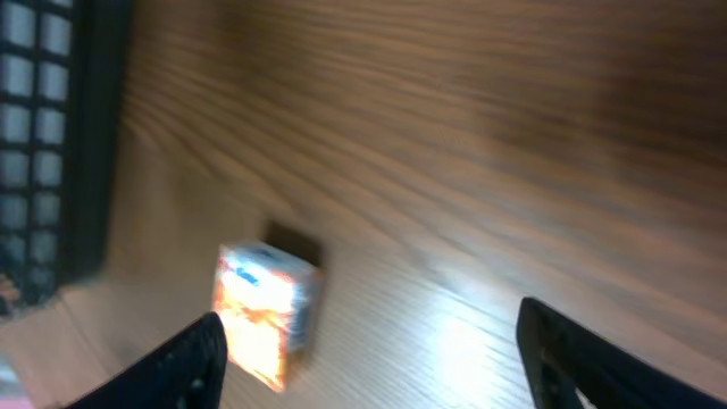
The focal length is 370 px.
The orange box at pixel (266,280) is located 118 mm from the end effector's fingertips.
